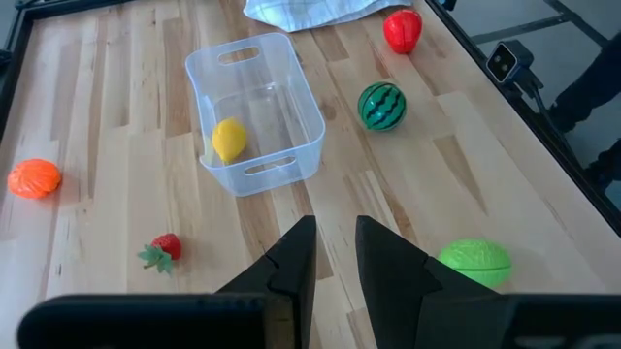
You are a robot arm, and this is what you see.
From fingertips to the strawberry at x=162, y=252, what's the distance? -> Roughly 28.5 centimetres.
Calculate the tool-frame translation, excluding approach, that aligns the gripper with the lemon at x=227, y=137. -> Left: 11.9 centimetres, then down: 3.1 centimetres.
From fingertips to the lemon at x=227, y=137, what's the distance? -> Roughly 31.6 centimetres.
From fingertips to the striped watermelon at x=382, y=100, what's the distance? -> Roughly 31.7 centimetres.
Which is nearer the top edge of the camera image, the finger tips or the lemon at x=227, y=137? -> The lemon at x=227, y=137.
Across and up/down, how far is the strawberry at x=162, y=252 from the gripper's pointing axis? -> Left: 17.0 centimetres, then down: 13.2 centimetres.
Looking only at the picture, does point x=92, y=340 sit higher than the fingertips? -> No.
